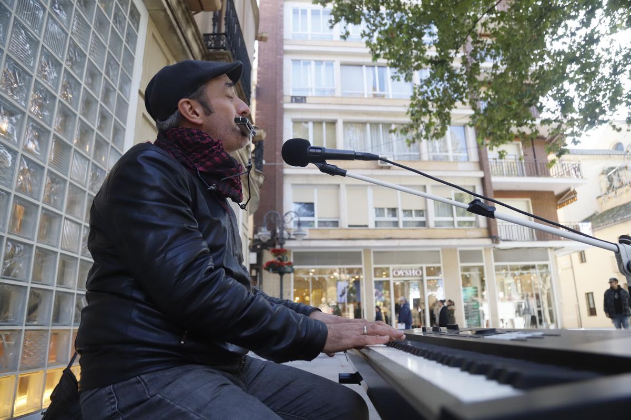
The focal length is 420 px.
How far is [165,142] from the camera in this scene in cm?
158

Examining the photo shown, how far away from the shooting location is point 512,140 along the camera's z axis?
31.1ft

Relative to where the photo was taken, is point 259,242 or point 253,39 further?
point 259,242

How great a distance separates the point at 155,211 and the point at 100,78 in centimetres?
311

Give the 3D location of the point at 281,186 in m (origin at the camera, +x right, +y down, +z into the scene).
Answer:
(-1.56, -1.08, 19.20)

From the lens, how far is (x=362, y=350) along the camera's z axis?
162 centimetres

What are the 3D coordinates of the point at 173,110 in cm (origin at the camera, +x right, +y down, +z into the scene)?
(-60, -42, 175)

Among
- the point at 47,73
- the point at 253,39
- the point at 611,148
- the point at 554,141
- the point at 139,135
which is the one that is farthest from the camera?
the point at 611,148

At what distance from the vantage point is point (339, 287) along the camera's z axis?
1916 cm

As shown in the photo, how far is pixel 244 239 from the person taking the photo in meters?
11.2

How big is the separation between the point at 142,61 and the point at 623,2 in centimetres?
680

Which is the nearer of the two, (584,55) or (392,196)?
(584,55)

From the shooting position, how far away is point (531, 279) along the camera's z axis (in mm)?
20859

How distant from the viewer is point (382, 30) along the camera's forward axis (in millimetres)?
8703

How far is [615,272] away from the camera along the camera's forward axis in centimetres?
2458

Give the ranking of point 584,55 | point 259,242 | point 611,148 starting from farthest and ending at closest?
point 611,148 → point 259,242 → point 584,55

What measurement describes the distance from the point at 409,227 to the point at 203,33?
47.9 feet

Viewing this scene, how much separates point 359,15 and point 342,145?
11427mm

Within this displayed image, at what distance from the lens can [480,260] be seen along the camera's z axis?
66.4 feet

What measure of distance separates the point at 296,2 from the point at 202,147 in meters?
22.7

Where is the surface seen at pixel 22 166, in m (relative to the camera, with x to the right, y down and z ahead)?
(-1.83, -0.27, 2.61)

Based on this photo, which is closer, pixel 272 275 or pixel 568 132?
pixel 568 132

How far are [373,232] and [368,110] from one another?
603cm
